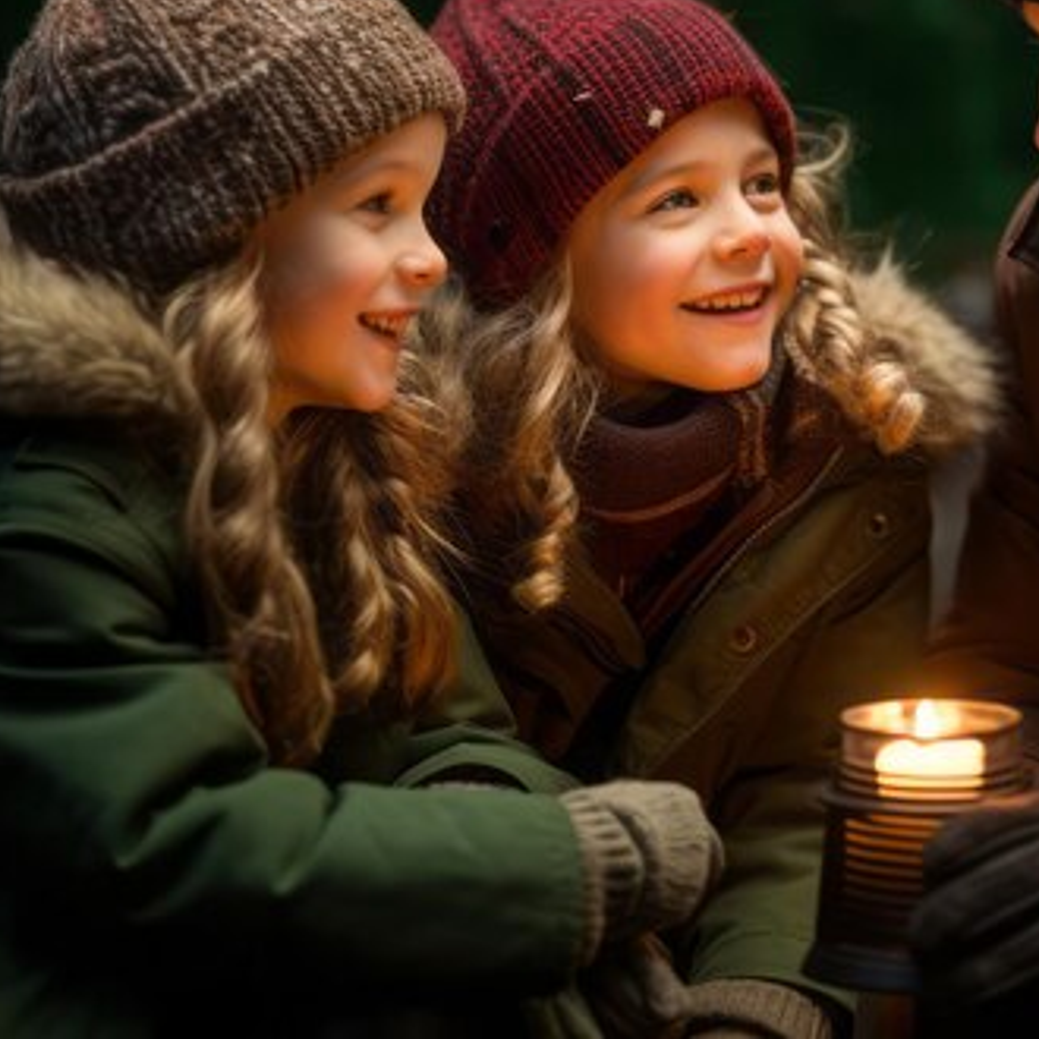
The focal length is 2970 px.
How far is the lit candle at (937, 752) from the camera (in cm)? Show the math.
Edges: (875, 752), (987, 751)
True span ~ 11.8 cm
Apparent span = sqrt((987 - 875)**2 + (752 - 751)**2) = 112 px
Depth = focal length * true span / apparent span = 2970 * 11.8 / 112 = 312.9 cm
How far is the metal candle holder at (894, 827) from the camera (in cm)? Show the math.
Edges: (936, 698), (896, 994)
True span ~ 31.2 cm
Apparent span = sqrt((936 - 896)**2 + (994 - 698)**2) = 299 px
Depth = focal length * true span / apparent span = 2970 * 31.2 / 299 = 309.9 cm
